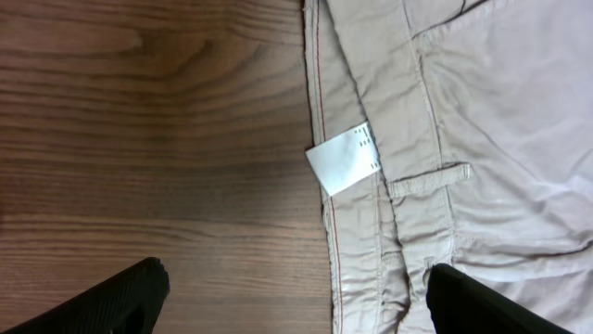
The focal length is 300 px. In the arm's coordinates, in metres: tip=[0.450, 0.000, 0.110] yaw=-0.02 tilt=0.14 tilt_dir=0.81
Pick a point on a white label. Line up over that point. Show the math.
White label: at (345, 158)
Where the gripper would land: (280, 158)
Gap right in the picture ≈ 0.044 m
Gap up in the picture ≈ -0.001 m
Picture right, in the arm's axes = (cos(yaw), sin(yaw)) = (cos(-0.02), sin(-0.02)) = (1.000, -0.020)
Picture up, in the arm's axes = (-sin(yaw), cos(yaw)) = (0.020, 1.000)
Move = gap right * picture right + gap up * picture up = 0.044 * (1.000, -0.020) + (-0.001) * (0.020, 1.000) = (0.044, -0.002) m
Goal = tip + move = (0.450, 0.000) + (0.044, -0.002) = (0.494, -0.002) m
Distance to move = sqrt(0.044^2 + (-0.002)^2) = 0.044 m
Already lined up (within 0.02 m)? 0.044 >= 0.02, so no
